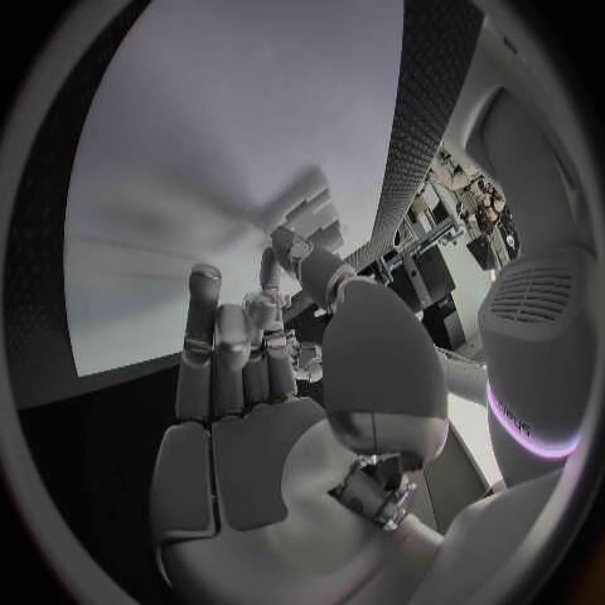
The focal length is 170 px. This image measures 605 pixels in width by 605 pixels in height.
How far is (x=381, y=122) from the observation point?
0.083m

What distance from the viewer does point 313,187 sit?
0.345ft

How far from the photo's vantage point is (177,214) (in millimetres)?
74

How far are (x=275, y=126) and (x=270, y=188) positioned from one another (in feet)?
0.119

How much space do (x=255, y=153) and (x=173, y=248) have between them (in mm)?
71

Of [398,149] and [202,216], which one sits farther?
[398,149]

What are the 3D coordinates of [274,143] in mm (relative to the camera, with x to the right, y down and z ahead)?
(-12, -65, 72)

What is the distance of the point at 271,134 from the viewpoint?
0.067 m

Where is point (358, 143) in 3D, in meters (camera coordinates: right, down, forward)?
(0.042, -0.089, 0.094)

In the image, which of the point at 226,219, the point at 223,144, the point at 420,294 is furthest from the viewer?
the point at 420,294

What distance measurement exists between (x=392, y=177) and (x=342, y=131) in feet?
0.413

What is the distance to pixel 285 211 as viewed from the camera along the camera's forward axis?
4.44 inches

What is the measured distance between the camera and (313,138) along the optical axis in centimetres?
7.9

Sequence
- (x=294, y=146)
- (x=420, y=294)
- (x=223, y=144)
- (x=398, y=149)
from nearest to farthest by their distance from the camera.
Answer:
(x=223, y=144)
(x=294, y=146)
(x=398, y=149)
(x=420, y=294)

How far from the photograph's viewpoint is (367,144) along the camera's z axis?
9.8 cm

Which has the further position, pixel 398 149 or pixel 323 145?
pixel 398 149

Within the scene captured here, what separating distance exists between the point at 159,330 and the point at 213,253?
12.2cm

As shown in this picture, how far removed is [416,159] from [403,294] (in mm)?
1221

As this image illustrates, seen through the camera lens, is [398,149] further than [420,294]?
No

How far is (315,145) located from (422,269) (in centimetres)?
134.2

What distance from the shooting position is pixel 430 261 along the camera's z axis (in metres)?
1.022

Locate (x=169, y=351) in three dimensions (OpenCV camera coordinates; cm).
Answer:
(-21.3, 6.6, 22.7)

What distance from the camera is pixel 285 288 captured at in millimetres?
283
